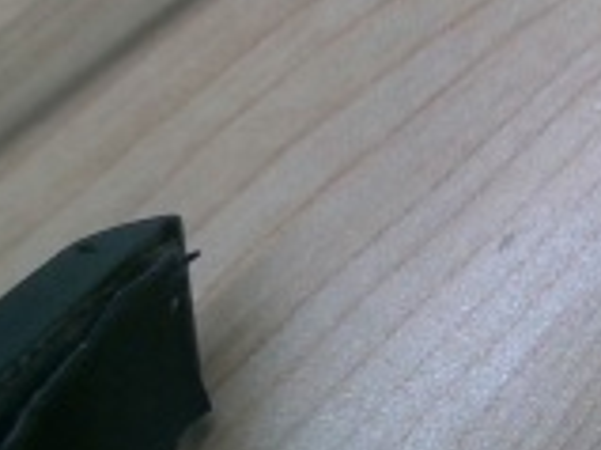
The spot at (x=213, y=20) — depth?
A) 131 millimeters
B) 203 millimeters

A

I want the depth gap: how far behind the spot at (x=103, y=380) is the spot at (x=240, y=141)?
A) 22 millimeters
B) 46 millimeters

B

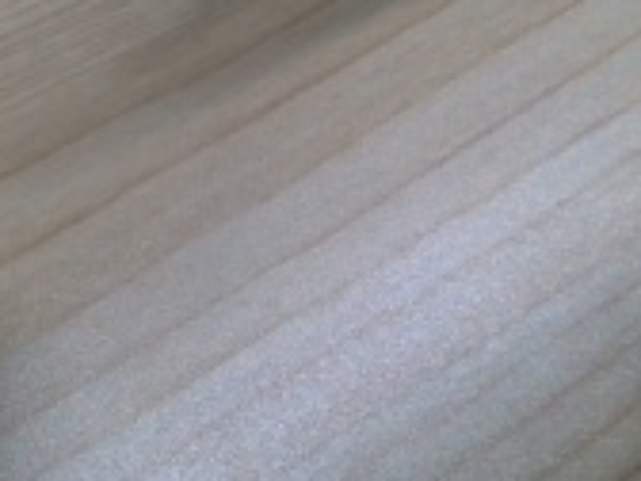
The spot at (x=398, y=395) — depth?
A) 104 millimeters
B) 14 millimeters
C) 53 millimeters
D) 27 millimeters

A

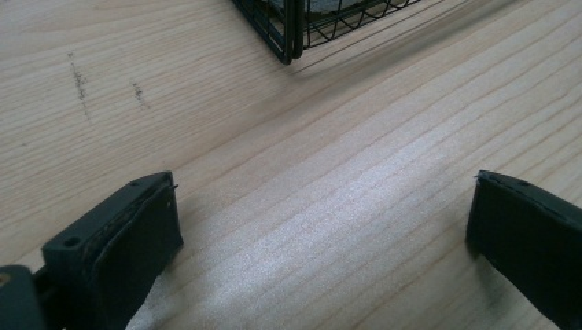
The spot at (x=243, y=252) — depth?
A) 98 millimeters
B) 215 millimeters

A

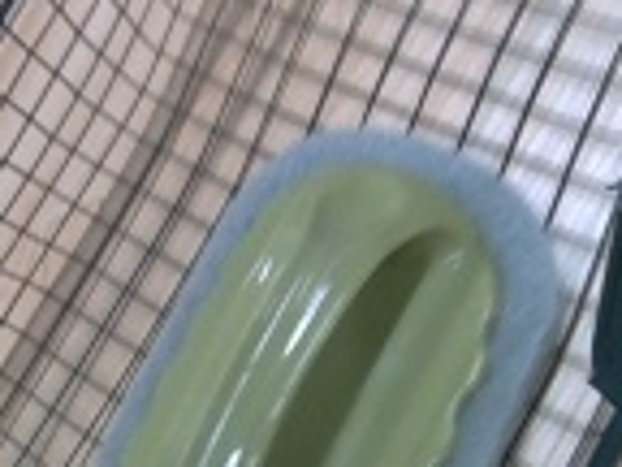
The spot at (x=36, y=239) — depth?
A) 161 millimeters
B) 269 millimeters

B

